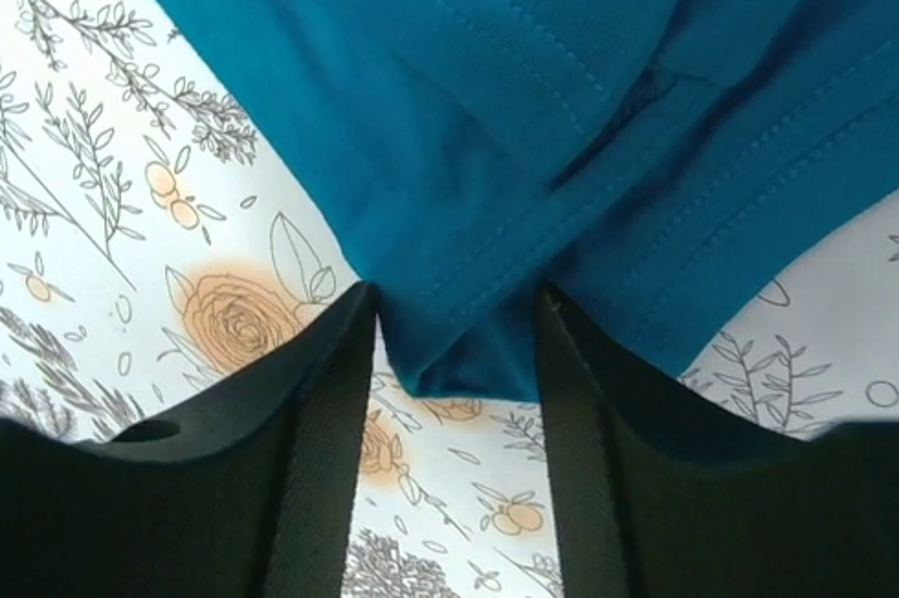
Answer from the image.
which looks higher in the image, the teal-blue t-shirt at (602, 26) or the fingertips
the teal-blue t-shirt at (602, 26)
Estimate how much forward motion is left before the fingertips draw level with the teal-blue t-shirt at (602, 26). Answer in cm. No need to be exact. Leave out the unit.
1
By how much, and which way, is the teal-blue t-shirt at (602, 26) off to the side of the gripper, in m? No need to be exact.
right: 0.02
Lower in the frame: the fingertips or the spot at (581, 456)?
the spot at (581, 456)
